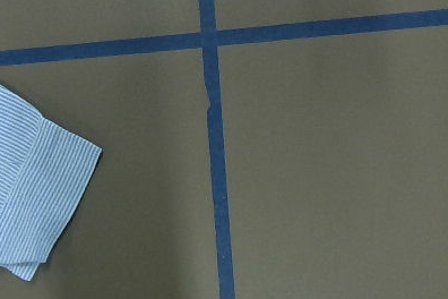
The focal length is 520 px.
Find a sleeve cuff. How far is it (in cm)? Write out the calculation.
Position in the image: (58, 169)
Edge pixels: (14, 264), (72, 133)
Size in the image = sqrt((72 - 14)^2 + (264 - 133)^2) = 143 px
Physical size: about 9.3 cm
Depth = focal length * physical size / size in the image = 520 * 9.3 / 143 = 33.8 cm
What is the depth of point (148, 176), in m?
0.34
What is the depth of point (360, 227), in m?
0.33
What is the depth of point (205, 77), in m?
0.34
